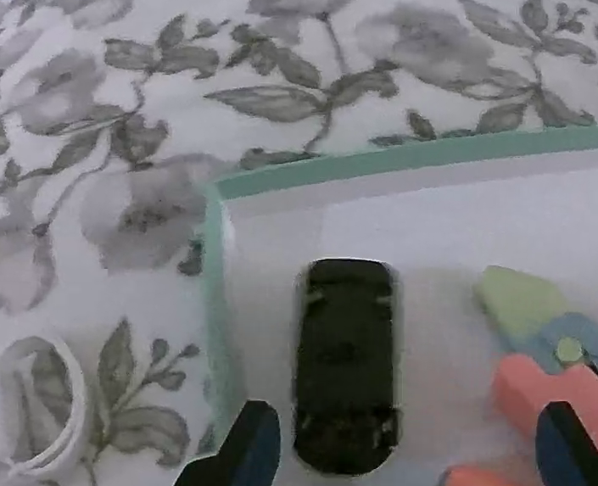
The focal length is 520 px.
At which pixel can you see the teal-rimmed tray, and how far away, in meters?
[216, 307], 0.181 meters

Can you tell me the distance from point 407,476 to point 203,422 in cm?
8.0

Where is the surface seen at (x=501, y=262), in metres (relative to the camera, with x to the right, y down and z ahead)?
(0.083, 0.008, 0.203)

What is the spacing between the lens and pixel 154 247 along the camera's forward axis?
0.743 ft

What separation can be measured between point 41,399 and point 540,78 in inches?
11.52

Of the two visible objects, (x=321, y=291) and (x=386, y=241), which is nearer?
(x=321, y=291)

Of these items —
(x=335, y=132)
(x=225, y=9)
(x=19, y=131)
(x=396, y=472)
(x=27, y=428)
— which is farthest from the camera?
(x=225, y=9)

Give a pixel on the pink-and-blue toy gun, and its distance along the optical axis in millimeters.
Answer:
(577,383), 157 millimeters

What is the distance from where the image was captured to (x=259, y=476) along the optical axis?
0.10 metres

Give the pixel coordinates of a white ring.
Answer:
(34, 417)

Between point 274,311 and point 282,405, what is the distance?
0.04m

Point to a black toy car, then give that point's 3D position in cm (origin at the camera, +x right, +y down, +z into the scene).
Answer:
[345, 366], at (1.5, 4.0, 16.7)

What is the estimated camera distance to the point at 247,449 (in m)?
0.10

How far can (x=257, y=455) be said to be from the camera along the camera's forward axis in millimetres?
102

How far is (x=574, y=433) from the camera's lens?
3.53 inches

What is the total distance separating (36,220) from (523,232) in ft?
0.76

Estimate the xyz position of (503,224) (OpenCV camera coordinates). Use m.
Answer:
(0.087, -0.009, 0.211)

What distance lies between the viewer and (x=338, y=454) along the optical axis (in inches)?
6.13

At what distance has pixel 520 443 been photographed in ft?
0.56

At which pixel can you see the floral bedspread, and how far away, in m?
(280, 36), 0.278 m

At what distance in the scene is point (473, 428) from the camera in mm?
175

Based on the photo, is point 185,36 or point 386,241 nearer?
point 386,241
